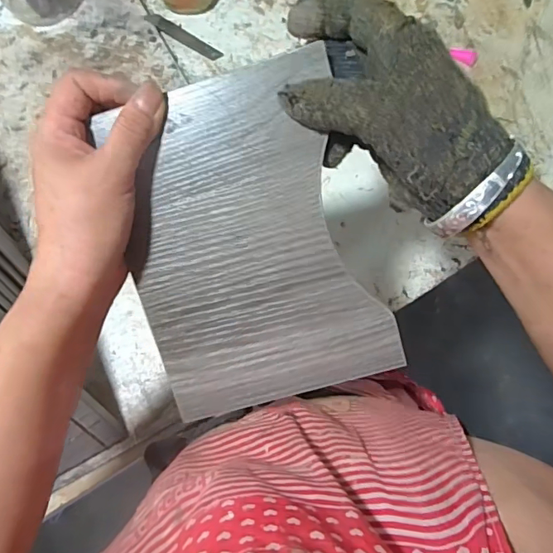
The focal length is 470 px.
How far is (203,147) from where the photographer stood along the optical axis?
0.27m

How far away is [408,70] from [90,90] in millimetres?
169

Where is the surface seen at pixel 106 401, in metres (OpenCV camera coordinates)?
(-0.172, 0.126, 0.474)

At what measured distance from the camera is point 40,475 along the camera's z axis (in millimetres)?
273

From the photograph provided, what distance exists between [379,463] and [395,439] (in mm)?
26

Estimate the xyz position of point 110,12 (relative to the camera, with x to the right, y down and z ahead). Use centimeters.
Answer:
(-20.6, -32.8, 58.4)

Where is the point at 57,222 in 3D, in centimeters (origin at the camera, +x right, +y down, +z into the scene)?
(-11.3, -2.8, 24.2)

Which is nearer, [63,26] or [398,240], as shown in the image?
[398,240]

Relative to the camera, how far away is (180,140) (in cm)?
26.6

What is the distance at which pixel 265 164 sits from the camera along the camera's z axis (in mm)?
267

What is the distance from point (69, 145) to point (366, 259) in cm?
33.3

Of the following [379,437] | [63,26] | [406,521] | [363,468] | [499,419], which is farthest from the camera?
[499,419]

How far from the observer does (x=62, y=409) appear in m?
0.27

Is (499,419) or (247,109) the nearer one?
(247,109)

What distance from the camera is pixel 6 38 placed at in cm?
58.0

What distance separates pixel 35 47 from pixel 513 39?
0.58 m

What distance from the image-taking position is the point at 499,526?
196 millimetres

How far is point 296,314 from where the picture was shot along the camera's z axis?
286 mm

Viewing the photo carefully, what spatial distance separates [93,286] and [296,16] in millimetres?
188

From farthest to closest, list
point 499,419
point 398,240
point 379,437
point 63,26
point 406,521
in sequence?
point 499,419 > point 63,26 > point 398,240 > point 379,437 > point 406,521

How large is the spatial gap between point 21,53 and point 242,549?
24.58 inches

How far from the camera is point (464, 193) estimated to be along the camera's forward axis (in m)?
0.23

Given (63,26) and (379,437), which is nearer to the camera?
(379,437)
